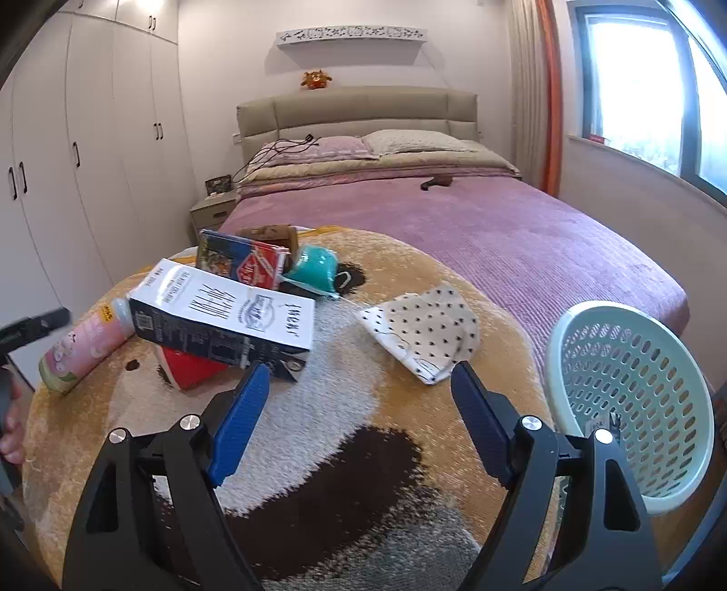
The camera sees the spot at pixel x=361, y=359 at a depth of 20.3 cm.
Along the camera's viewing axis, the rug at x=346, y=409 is 17.2 cm out.
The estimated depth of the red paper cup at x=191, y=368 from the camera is 17.0 cm.
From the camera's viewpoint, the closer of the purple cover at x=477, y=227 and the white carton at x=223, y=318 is the white carton.
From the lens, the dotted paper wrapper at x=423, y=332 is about 20.5 cm away.
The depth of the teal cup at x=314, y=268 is 25.4 cm.
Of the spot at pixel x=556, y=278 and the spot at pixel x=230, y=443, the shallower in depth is the spot at pixel x=230, y=443.
